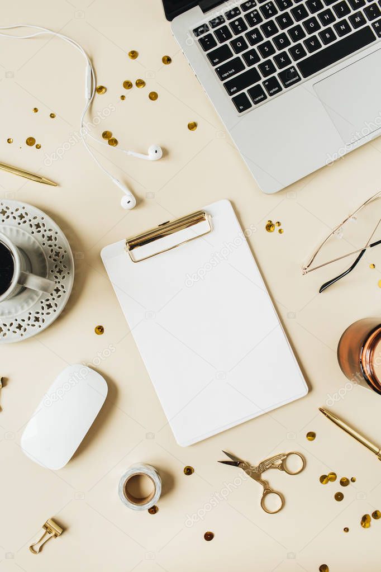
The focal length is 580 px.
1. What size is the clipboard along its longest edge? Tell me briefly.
22.9 cm.
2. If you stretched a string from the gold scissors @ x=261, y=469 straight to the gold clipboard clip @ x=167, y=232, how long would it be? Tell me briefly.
Close to 27.6 cm.
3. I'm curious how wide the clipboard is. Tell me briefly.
I'd say 15.1 cm.
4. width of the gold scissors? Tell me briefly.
About 5.4 cm across.
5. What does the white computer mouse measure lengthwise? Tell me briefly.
Around 11.4 cm, longest side.
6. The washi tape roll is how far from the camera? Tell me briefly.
63.0 cm, roughly.
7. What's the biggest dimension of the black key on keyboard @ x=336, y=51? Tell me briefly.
Around 8.3 cm, longest side.
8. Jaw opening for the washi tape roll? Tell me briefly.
My estimate is 4.5 cm.
